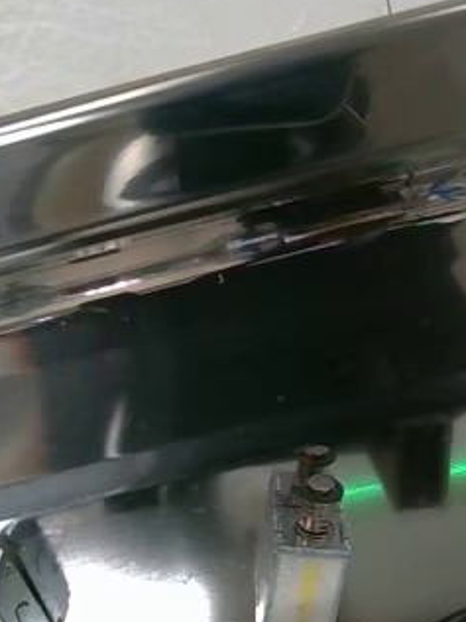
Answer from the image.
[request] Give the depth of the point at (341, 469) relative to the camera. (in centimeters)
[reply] 11.8 cm
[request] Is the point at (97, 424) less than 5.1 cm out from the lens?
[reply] no
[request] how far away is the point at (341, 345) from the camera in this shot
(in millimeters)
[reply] 110 mm
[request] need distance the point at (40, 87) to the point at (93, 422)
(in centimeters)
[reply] 4.7 cm
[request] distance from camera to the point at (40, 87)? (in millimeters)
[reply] 99 mm
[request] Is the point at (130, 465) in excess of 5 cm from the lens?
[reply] yes
